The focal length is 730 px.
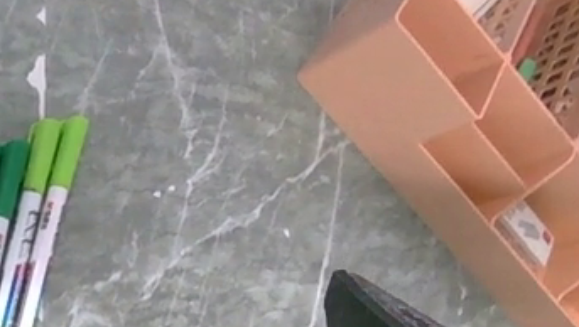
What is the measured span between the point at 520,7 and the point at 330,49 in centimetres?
15.9

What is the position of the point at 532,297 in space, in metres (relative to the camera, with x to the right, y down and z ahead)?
(0.169, 0.096, 0.552)

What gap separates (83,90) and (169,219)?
0.285ft

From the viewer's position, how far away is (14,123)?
35.9cm

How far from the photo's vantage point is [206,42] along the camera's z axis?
1.520 feet

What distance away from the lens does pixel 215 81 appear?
45.8cm

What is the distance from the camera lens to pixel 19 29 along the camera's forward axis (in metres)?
0.378

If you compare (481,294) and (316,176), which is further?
(481,294)

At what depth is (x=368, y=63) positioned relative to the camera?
1.544 feet

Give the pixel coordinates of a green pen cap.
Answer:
(37,155)

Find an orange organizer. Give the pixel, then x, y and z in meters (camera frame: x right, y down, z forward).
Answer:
[436, 26], at (0.092, -0.089, 0.506)

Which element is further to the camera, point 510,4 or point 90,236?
point 510,4

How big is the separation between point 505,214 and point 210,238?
227 millimetres

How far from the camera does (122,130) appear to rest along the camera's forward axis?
402mm

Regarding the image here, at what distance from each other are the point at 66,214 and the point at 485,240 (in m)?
0.302

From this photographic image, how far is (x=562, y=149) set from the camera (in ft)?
1.725

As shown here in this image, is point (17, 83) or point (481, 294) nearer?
point (17, 83)

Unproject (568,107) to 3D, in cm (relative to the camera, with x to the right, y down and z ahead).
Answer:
(19.9, -4.1, 58.1)

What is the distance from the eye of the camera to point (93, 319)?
356mm
